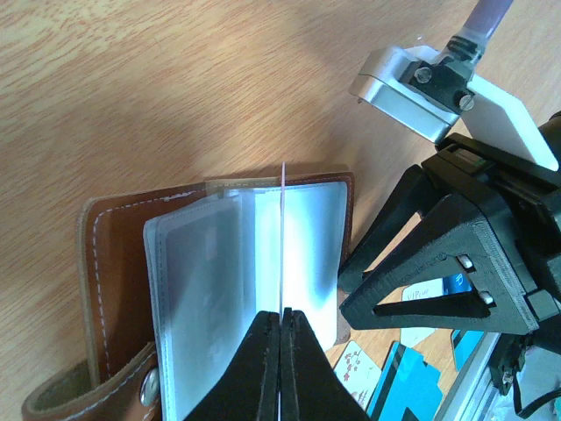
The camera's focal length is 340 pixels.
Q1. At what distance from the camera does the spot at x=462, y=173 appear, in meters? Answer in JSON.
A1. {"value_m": 0.155}

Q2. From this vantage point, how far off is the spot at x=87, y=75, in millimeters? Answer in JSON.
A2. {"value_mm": 113}

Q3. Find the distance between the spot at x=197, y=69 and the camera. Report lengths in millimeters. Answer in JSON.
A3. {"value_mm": 136}

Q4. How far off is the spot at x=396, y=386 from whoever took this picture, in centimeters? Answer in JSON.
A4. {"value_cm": 26.2}

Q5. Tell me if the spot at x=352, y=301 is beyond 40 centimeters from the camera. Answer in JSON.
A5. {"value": false}

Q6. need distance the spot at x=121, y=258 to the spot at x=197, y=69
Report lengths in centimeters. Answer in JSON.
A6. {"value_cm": 7.8}

